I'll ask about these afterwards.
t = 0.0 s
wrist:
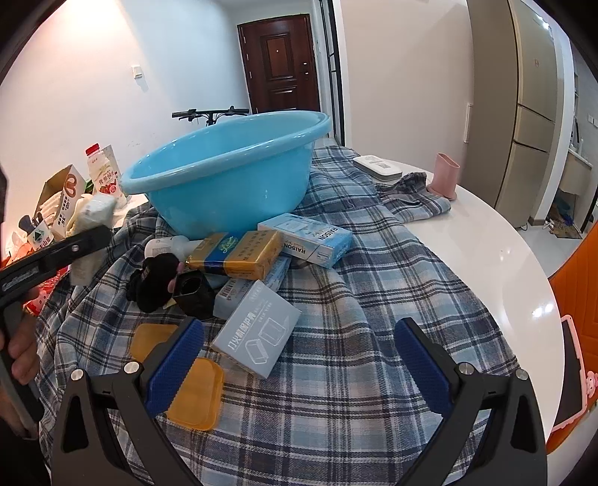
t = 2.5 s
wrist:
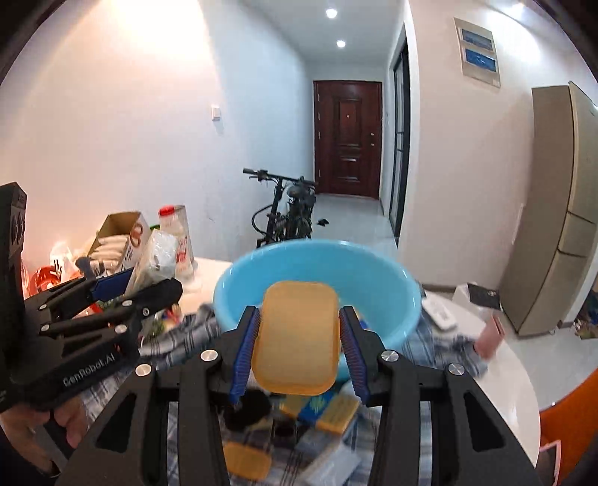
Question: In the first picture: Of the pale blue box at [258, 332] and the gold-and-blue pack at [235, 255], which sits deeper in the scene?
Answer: The gold-and-blue pack

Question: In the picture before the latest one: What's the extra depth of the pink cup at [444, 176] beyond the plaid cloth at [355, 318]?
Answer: 11.7 cm

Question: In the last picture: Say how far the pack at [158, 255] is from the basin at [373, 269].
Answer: 35.5 cm

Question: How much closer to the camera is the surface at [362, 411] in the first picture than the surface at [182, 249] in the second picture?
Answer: 39.3 cm

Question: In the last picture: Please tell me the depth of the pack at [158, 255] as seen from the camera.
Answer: 13.1 cm

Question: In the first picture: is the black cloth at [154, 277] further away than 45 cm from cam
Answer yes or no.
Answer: No

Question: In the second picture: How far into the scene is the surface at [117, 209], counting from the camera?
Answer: 69.7 cm

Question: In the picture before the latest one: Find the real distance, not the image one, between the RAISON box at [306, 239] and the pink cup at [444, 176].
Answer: 25.8 cm

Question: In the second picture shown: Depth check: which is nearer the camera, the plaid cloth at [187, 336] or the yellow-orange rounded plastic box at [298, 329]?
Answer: The yellow-orange rounded plastic box

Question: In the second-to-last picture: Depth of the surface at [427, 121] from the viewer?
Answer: 121.8 cm

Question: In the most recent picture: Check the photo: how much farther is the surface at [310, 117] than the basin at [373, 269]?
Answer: 285.3 cm

